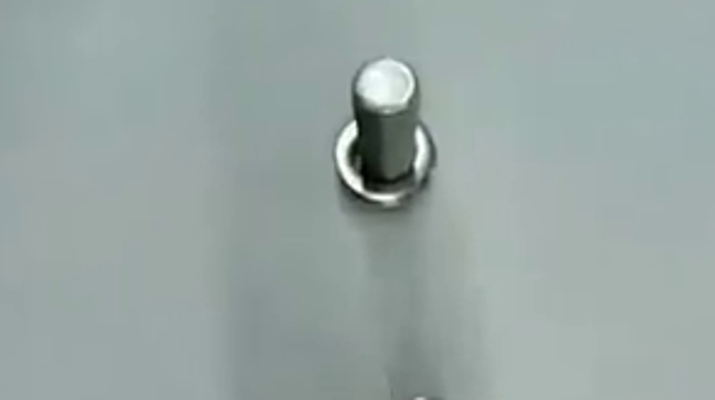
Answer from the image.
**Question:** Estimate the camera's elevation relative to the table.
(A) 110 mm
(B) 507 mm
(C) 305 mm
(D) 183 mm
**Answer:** D

